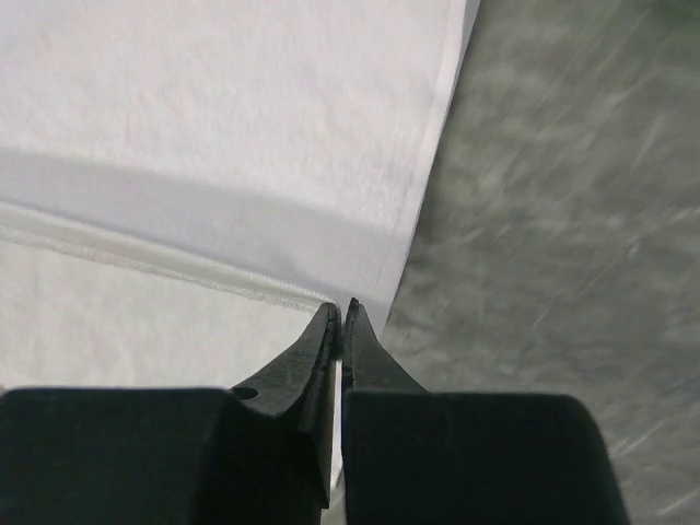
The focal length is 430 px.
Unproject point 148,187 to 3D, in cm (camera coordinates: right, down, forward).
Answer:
(-12.8, -4.4, 26.0)

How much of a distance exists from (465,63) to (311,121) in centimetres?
9.1

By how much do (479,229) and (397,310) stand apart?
2.60 inches

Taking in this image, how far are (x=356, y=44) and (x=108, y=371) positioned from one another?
0.25 m

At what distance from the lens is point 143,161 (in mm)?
258

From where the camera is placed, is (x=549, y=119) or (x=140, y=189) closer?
(x=549, y=119)

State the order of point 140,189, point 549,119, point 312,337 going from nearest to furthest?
point 312,337 < point 549,119 < point 140,189

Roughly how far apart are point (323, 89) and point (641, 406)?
0.26 meters

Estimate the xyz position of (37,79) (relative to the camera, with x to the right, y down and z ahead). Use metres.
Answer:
(-0.196, -0.111, 0.260)

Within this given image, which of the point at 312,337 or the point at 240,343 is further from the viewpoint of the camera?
the point at 240,343

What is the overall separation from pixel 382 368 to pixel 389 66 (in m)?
0.20

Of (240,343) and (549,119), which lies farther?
(240,343)

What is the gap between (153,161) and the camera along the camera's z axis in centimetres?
25.8

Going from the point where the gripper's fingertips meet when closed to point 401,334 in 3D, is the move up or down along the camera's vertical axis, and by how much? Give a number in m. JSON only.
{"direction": "down", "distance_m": 0.025}

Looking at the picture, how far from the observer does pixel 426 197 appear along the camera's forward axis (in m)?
0.24

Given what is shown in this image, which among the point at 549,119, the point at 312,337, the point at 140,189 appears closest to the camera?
the point at 312,337

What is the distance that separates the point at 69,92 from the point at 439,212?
0.770ft

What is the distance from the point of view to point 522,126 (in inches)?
9.24

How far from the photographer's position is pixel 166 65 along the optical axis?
25.0 centimetres

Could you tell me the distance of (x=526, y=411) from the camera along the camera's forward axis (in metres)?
0.03

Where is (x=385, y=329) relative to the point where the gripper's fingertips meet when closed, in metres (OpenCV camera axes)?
(0.021, 0.023, 0.105)

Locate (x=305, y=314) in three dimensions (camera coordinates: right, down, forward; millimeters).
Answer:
(-32, 32, 256)

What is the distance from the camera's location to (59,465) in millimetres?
30

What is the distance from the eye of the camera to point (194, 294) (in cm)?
26.3

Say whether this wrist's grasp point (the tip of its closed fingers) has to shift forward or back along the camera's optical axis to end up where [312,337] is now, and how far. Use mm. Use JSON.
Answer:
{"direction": "back", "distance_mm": 40}

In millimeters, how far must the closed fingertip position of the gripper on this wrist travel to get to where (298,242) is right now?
112

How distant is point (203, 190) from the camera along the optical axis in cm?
25.6
